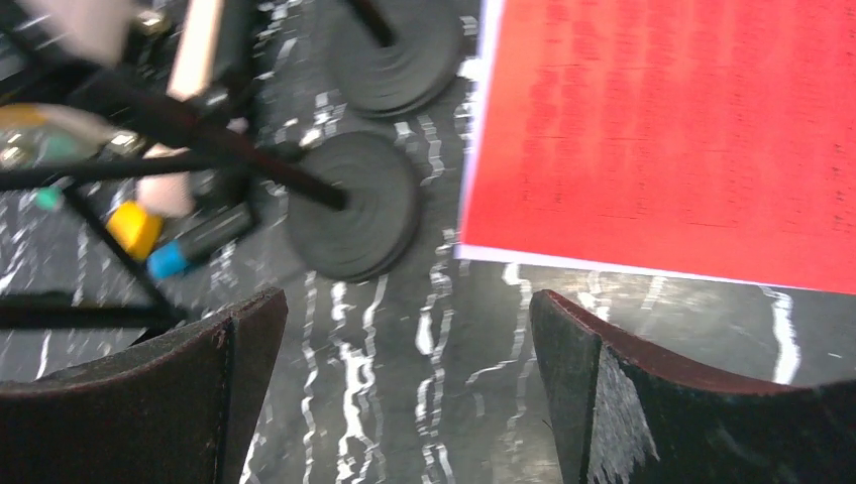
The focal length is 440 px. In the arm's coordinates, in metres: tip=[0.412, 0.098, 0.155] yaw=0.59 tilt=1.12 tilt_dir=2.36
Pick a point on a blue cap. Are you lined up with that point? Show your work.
Blue cap: at (168, 262)
Where the gripper would land, going straight down: (498, 316)
Offset right in the image ≈ -0.275 m
Offset up in the image ≈ 0.051 m
Image right, in the arm's axes = (cos(yaw), sin(yaw)) = (cos(0.59), sin(0.59)) = (0.831, 0.556)
Image up, in the arm's axes = (-sin(yaw), cos(yaw)) = (-0.556, 0.831)
Move = offset right × image right + offset up × image up = -0.275 × (0.831, 0.556) + 0.051 × (-0.556, 0.831) = (-0.257, -0.111) m
Goal = tip + move = (0.412, 0.098) + (-0.257, -0.111) = (0.155, -0.013) m
Length of the move = √((-0.257)² + (-0.111)²) = 0.280 m
Lined up (within 0.02 m)? 0.280 ≥ 0.02, so no
